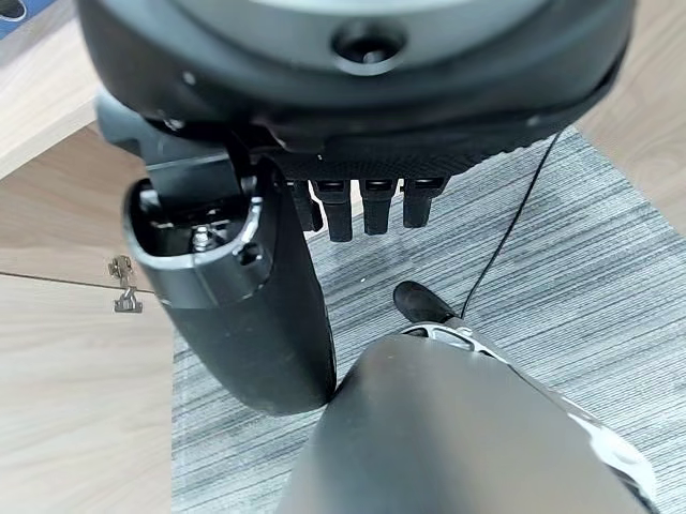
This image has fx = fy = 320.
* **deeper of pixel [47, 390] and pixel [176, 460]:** pixel [176, 460]
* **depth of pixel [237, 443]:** 25.6 in
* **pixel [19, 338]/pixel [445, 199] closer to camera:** pixel [19, 338]
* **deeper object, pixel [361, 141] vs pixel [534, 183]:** pixel [534, 183]
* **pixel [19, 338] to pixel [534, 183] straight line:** 31.8 in
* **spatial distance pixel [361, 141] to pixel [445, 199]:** 24.1 in
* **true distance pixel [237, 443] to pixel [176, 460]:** 4.4 in
